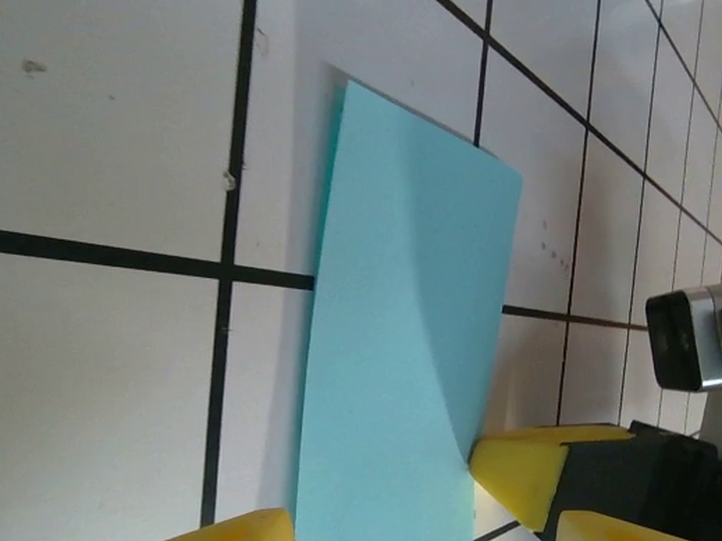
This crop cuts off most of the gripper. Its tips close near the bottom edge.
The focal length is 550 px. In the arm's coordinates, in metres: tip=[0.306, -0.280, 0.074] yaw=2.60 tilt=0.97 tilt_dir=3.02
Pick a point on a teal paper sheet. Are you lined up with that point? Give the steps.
Teal paper sheet: at (422, 205)
Spot straight below the gripper: (210, 460)
Gap right in the image ≈ 0.080 m
Gap up in the image ≈ 0.067 m
Image right, in the arm's axes = (cos(yaw), sin(yaw)) = (cos(2.60), sin(2.60)) = (-0.857, 0.516)
Image up, in the arm's axes = (-sin(yaw), cos(yaw)) = (-0.516, -0.857)
Move = gap right * image right + gap up * image up = 0.080 * (-0.857, 0.516) + 0.067 * (-0.516, -0.857) = (-0.103, -0.016) m
Goal = tip + move = (0.306, -0.280) + (-0.103, -0.016) = (0.203, -0.296) m
Length of the move = sqrt((-0.103)^2 + (-0.016)^2) = 0.104 m
Lined up (within 0.02 m)? 0.104 >= 0.02, so no
